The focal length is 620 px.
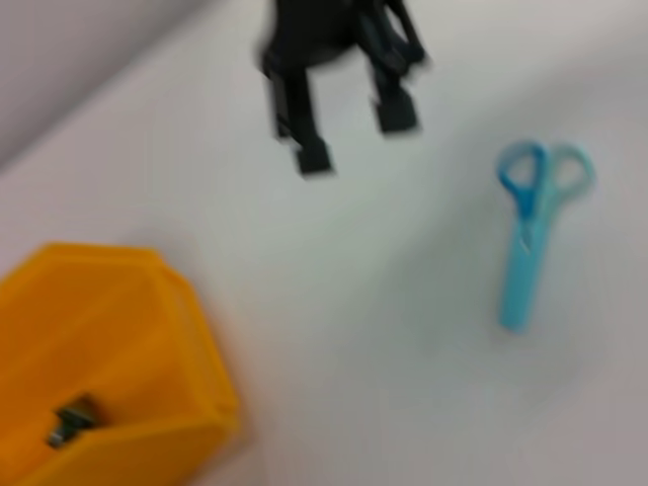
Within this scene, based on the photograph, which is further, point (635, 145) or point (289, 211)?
point (289, 211)

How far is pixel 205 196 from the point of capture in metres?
0.502

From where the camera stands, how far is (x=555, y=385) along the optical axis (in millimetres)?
323

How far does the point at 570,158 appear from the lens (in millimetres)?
375

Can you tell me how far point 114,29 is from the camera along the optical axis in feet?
2.145

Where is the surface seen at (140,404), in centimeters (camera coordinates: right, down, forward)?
(-12.4, 11.2, 43.7)

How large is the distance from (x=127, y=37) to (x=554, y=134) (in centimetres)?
47.3

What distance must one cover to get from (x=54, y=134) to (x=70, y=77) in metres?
0.069

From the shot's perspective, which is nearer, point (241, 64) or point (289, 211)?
point (289, 211)

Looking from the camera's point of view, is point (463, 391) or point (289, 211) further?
point (289, 211)

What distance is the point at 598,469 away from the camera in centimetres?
29.8

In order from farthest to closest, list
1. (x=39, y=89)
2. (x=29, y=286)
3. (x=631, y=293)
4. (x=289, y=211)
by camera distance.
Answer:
1. (x=39, y=89)
2. (x=289, y=211)
3. (x=29, y=286)
4. (x=631, y=293)

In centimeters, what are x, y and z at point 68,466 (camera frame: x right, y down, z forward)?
(-12.0, 10.7, 30.1)

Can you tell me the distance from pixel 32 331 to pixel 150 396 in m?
0.090

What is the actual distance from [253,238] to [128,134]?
20.8 centimetres

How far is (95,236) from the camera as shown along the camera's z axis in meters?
0.541

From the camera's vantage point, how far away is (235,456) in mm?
388

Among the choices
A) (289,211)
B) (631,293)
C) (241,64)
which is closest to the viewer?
(631,293)

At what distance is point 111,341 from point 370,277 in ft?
0.635

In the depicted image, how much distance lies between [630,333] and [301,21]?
8.89 inches

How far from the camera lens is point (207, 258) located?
0.471 metres

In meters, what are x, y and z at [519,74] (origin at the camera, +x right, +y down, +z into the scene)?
(0.137, -0.116, 0.420)

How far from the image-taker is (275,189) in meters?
0.471
